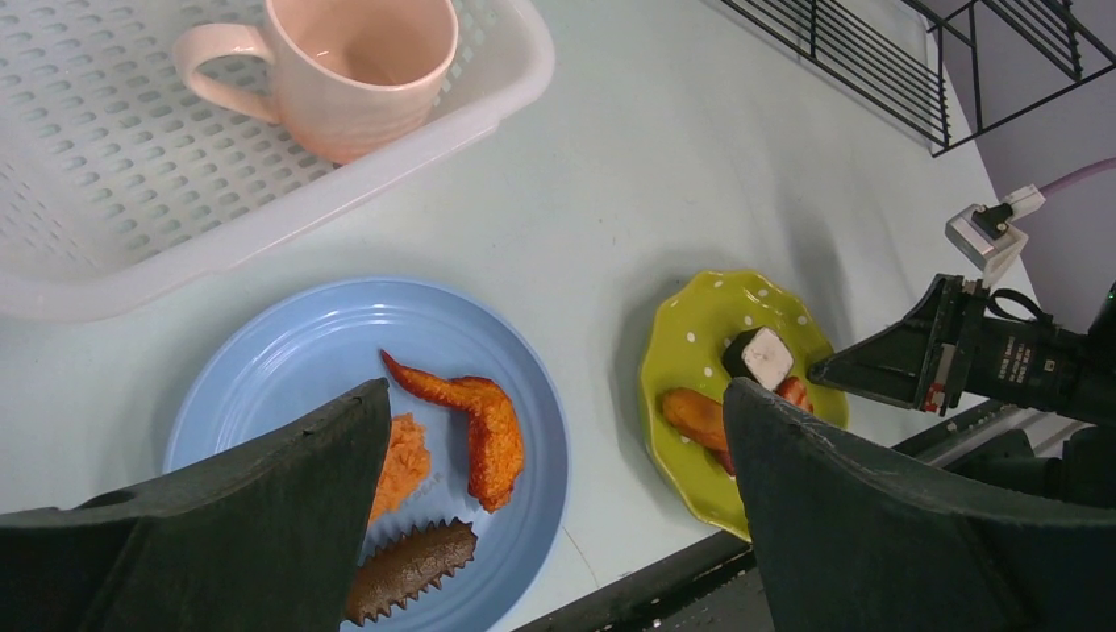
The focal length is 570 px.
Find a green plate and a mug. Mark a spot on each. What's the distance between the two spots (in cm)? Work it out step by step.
Green plate: at (731, 302), depth ~ 44.0 cm
Mug: at (358, 53), depth ~ 34.3 cm
Offset across the image ~ 29.6 cm
Depth offset = 44.0 - 34.3 = 9.7 cm
Straight-line distance = sqrt(offset across the image**2 + depth offset**2) = sqrt(29.6**2 + 9.7**2) = 31.1 cm
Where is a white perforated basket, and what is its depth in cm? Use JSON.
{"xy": [157, 187], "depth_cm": 28.9}
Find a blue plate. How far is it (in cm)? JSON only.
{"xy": [300, 354], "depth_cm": 29.6}
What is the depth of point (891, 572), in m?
0.073
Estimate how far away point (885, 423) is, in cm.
50.3
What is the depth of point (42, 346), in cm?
25.7
